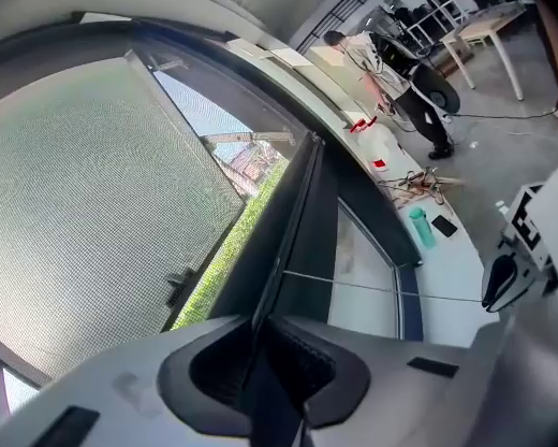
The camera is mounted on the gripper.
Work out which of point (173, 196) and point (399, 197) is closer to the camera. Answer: Point (173, 196).
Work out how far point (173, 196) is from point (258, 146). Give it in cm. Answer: 30.0 centimeters.
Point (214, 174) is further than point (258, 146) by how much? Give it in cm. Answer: 8.0 centimeters.
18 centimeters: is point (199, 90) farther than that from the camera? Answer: Yep.
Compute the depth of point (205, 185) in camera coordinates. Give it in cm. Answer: 53.4 centimeters.
